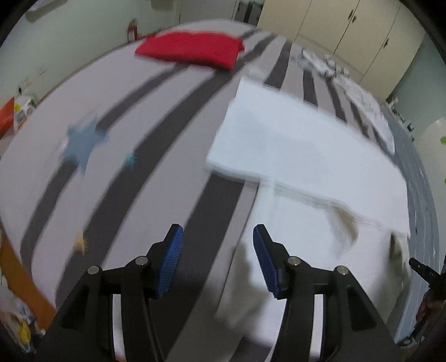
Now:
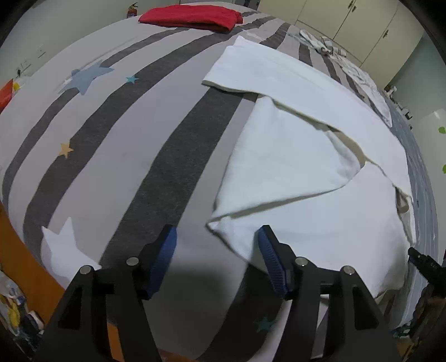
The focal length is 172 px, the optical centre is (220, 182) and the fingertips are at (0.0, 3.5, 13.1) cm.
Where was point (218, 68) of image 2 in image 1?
[220, 144]
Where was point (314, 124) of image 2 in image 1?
[314, 203]
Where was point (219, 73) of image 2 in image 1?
[221, 152]
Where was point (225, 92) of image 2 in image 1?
[226, 180]
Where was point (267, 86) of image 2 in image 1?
[270, 165]
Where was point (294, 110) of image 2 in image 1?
[296, 189]
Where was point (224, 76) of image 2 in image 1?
[226, 157]
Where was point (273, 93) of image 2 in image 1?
[275, 173]
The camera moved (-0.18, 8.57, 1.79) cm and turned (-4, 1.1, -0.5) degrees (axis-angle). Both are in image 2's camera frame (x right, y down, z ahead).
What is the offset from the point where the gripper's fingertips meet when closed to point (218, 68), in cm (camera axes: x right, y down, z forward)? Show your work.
In image 1: (220, 144)
Lens distortion: too large to triangulate
Depth ≈ 19.4 cm
Right of the camera ≈ -0.2 cm
Down from the camera ≈ -15.4 cm
From the fingertips = (right, down, depth) - fingertips = (-0.2, -15.4, 19.4) - (0.0, 3.5, 13.1) = (-0.2, -18.9, 6.3) cm
Between the fingers? no
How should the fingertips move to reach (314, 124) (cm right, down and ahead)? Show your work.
In image 1: (314, 203)
Lens distortion: too large to triangulate
Depth ≈ 18.1 cm
Right of the camera ≈ 11.7 cm
Down from the camera ≈ -7.3 cm
From the fingertips = (right, down, depth) - fingertips = (11.7, -7.3, 18.1) - (0.0, 3.5, 13.1) = (11.7, -10.8, 5.0) cm
Between the fingers? no
